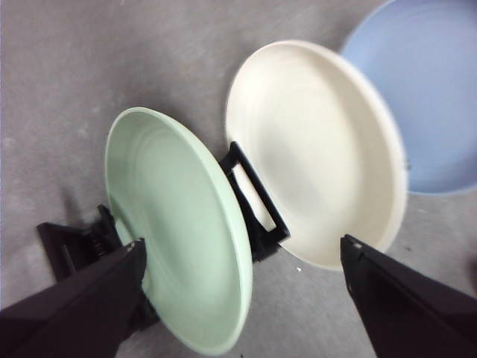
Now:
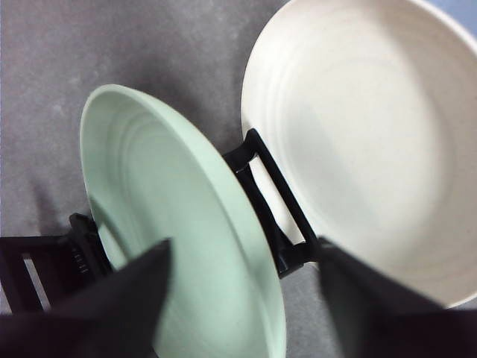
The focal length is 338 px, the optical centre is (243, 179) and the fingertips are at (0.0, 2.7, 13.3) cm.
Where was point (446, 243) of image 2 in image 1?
[369, 218]
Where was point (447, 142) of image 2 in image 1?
[363, 147]
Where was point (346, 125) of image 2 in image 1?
[302, 138]
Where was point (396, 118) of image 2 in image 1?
[332, 132]
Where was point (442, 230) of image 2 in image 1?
[366, 209]
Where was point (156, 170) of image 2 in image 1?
[164, 170]
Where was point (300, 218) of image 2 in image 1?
[273, 210]
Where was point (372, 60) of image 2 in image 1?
[315, 92]
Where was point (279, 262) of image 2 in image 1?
[257, 246]
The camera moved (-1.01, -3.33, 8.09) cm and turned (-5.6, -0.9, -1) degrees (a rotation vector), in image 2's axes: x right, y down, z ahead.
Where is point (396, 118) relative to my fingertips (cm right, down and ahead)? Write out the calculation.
Match in image 1: (332, 132)
Lens distortion: small
Without the rotation = (332, 132) rotated by (5.6, 0.9, 1) degrees = (341, 99)
Disparity in x = 341 - 396 = -55 px
Pixels from centre = 341 - 243 = 98 px
Depth = (focal length * move right - pixels from centre * move ahead) / disparity = (338 * (-1.01) - 98 * 8.09) / (-55) = (-341.38 - 792.82) / (-55) = -1134.2 / (-55) = 20.6 cm
Right of the camera = (x - centre x) * depth / focal length = (396 - 243) * 20.6 / 338 = 9.3 cm
Down from the camera = (y - centre y) * depth / focal length = (118 - 179) * 20.6 / 338 = -3.7 cm
From the fingertips = (right, down, depth) - fingertips = (9.3, -3.7, 20.6) - (0.0, 2.7, 13.3) = (9.3, -6.4, 7.3) cm
Between the fingers? no
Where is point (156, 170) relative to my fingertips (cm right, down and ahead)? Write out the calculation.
Match in image 1: (164, 170)
Lens distortion: small
Without the rotation = (164, 170) rotated by (5.6, 0.9, 1) degrees = (169, 135)
Disparity in y = 135 - 170 = -35 px
Pixels from centre = 135 - 179 = -44 px
Depth = (focal length * move down - pixels from centre * move ahead) / disparity = (338 * (-3.33) - (-44) * 8.09) / (-35) = (-1125.54 - (-355.96)) / (-35) = -769.58 / (-35) = 22.0 cm
Right of the camera = (x - centre x) * depth / focal length = (156 - 243) * 22.0 / 338 = -5.7 cm
Down from the camera = (y - centre y) * depth / focal length = (170 - 179) * 22.0 / 338 = -0.6 cm
From the fingertips = (right, down, depth) - fingertips = (-5.7, -0.6, 22.0) - (0.0, 2.7, 13.3) = (-5.7, -3.3, 8.7) cm
Between the fingers? no
